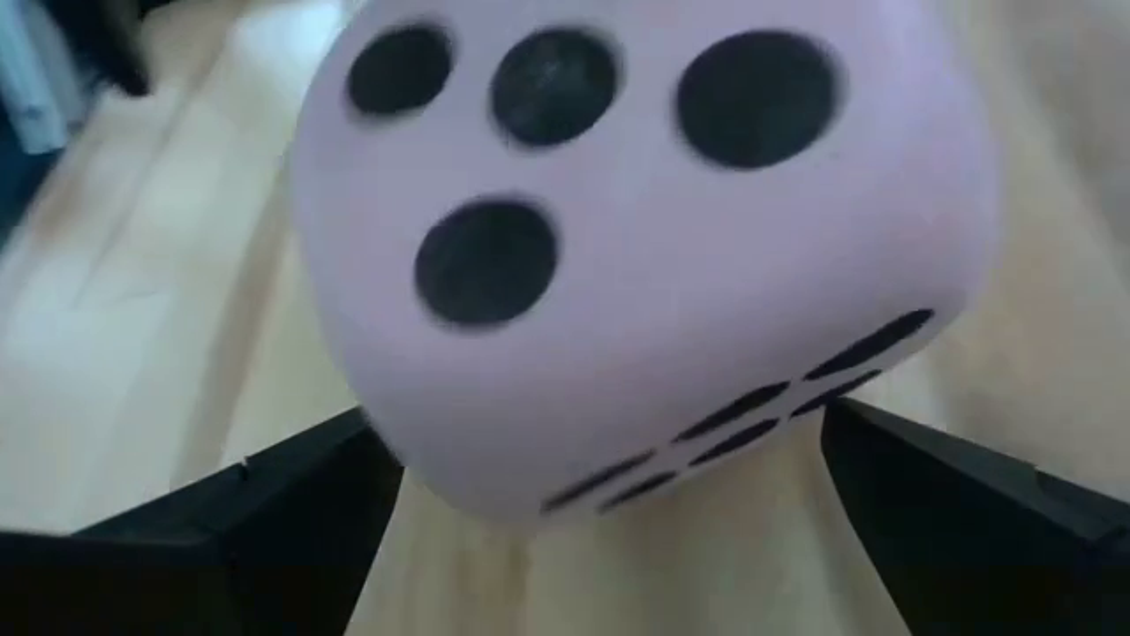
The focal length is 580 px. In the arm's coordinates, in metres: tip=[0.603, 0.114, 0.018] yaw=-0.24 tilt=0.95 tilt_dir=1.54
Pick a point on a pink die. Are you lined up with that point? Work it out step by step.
Pink die: pixel (645, 196)
Going straight down, the gripper lands at: (623, 418)
Error right in the picture ≈ 0.014 m
Error up in the picture ≈ 0.000 m
Picture right, in the arm's axes = (cos(yaw), sin(yaw)) = (cos(-0.24), sin(-0.24)) = (0.971, -0.238)
Picture up, in the arm's axes = (-sin(yaw), cos(yaw)) = (0.238, 0.971)
Move = error right · picture right + error up · picture up = 0.014 · (0.971, -0.238) + 0.000 · (0.238, 0.971) = (0.014, -0.003) m
New position = tip + move = (0.603, 0.114) + (0.014, -0.003) = (0.617, 0.111) m
Length of the move = √(0.014² + (-0.003)²) = 0.014 m
Lined up (within 0.02 m)? 0.014 < 0.02, so yes
